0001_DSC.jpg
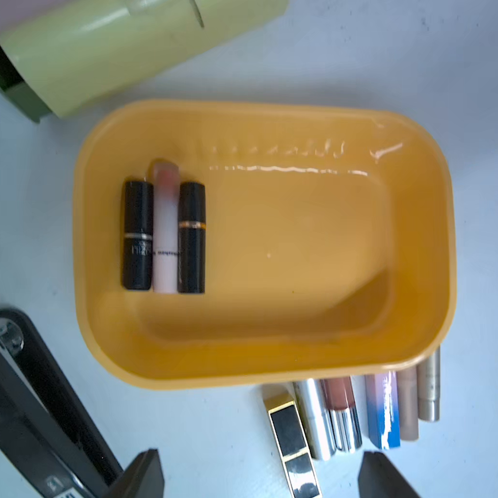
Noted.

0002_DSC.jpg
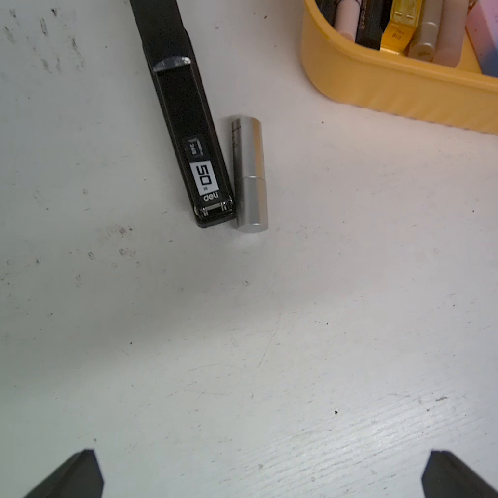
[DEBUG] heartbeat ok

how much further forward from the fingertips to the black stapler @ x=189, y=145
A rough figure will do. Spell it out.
six inches

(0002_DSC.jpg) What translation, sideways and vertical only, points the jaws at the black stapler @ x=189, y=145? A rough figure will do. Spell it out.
left by two inches, up by three inches

